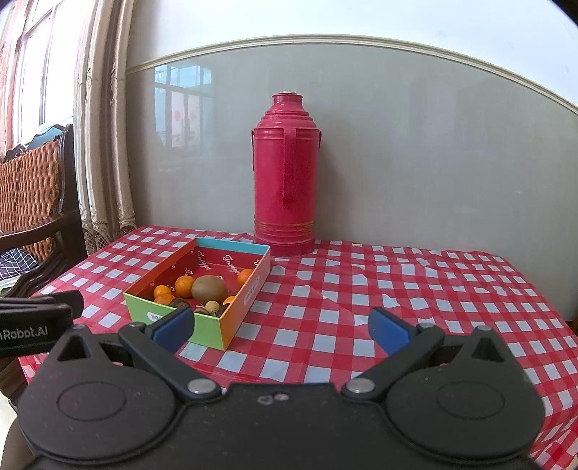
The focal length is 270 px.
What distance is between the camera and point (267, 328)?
38.3 centimetres

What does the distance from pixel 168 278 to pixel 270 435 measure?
46.4cm

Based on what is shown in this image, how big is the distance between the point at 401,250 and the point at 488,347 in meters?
0.625

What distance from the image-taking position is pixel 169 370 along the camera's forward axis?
0.200ft

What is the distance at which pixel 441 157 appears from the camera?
1.906 feet

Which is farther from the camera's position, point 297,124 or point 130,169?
point 130,169

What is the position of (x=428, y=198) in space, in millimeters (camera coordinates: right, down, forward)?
(383, -124, 626)

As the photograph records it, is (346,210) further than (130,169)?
No

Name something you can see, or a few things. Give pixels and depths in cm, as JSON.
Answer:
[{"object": "flask", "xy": [285, 174], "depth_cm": 51.9}, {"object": "box", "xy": [231, 315], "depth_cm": 34.6}, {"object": "cloth", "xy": [397, 289], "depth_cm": 47.6}, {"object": "kiwi", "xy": [208, 287], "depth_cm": 41.1}]

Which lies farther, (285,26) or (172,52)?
(172,52)

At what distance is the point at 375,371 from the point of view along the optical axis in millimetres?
62

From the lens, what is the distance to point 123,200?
74.9cm

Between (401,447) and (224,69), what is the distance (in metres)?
0.805

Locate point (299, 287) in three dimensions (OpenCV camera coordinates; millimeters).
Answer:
(31, 77, 487)

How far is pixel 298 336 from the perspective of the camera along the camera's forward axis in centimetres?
36.7

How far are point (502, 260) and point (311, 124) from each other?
64.1 centimetres

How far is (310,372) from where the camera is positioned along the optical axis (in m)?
0.303

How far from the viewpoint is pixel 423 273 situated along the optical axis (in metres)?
0.524
